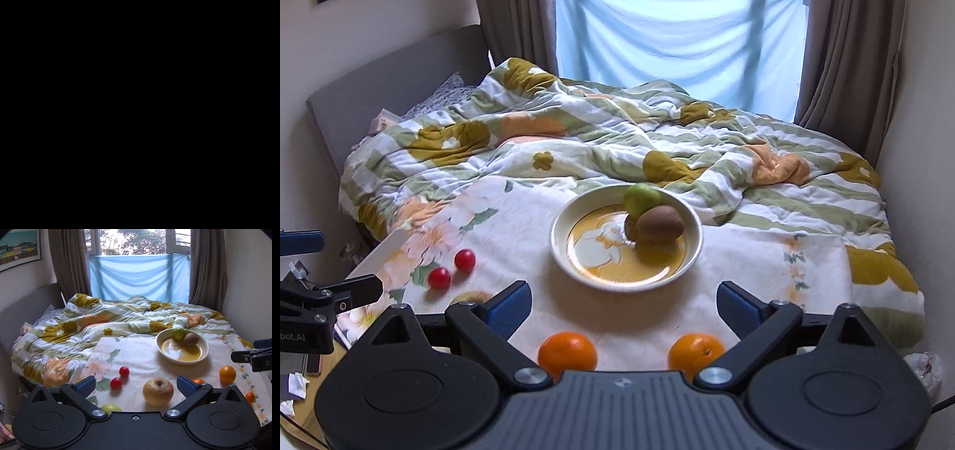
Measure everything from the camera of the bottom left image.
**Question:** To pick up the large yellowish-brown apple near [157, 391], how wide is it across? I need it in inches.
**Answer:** 3 in.

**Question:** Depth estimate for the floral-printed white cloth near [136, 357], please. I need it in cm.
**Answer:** 42 cm.

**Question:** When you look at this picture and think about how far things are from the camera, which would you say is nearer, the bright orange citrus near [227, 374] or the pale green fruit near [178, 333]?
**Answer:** The bright orange citrus.

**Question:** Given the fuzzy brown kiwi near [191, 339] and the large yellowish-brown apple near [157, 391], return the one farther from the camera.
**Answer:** The fuzzy brown kiwi.

